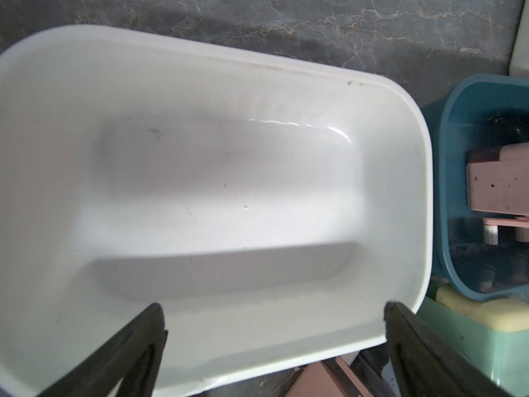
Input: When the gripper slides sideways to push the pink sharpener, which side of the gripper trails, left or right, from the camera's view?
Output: left
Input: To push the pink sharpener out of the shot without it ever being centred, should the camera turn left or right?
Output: left
